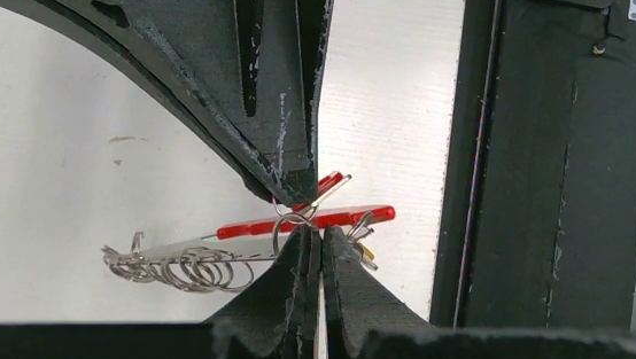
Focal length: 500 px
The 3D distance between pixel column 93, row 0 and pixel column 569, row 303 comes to 37 centimeters.
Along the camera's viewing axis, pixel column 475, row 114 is 37 centimeters out.
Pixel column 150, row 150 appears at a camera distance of 35 centimeters.
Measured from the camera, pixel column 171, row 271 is 35 centimeters away.
